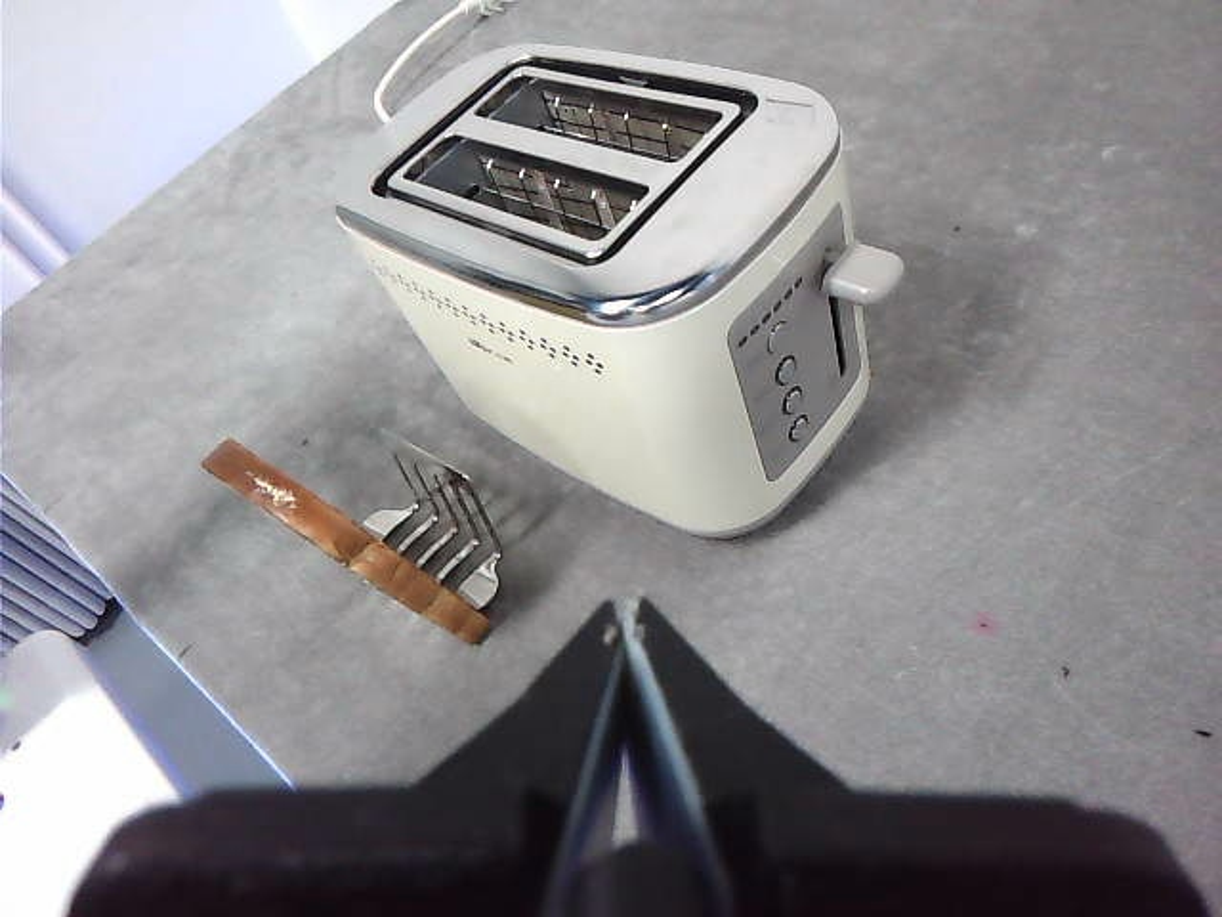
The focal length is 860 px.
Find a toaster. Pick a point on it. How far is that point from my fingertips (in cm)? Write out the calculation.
Where the fingertips would meet: at (633, 662), depth ≈ 12.3 cm
Toaster: at (632, 289), depth ≈ 32.2 cm
Forward = object depth − fingertip depth = 32.2 − 12.3 = 19.9 cm
Right of the fingertips ≈ 0.2 cm
Down from the fingertips ≈ -9.2 cm
Total distance = √(forward² + right² + down²) = √(19.9² + 0.2² + (-9.2)²) = 21.9 cm
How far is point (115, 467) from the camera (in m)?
0.632
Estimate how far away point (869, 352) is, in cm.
49.9
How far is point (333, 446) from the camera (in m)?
0.581
